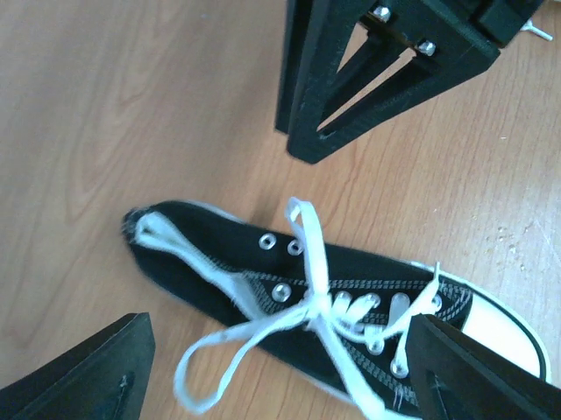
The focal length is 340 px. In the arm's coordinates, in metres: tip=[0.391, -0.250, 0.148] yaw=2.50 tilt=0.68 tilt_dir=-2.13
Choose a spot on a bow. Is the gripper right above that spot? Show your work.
Bow: at (326, 302)
Where the gripper would land: (289, 318)
Gap right in the image ~ 0.018 m
Gap up in the image ~ 0.008 m
Image right, in the arm's axes = (cos(yaw), sin(yaw)) = (cos(2.50), sin(2.50)) = (-0.801, 0.598)
Image up, in the arm's axes = (-sin(yaw), cos(yaw)) = (-0.598, -0.801)
Move = gap right * image right + gap up * image up = 0.018 * (-0.801, 0.598) + 0.008 * (-0.598, -0.801) = (-0.019, 0.004) m
Target = tip + move = (0.391, -0.250) + (-0.019, 0.004) = (0.372, -0.246) m
Distance to move = sqrt((-0.019)**2 + 0.004**2) = 0.019 m
Lined up (within 0.02 m)? 0.019 < 0.02, so yes
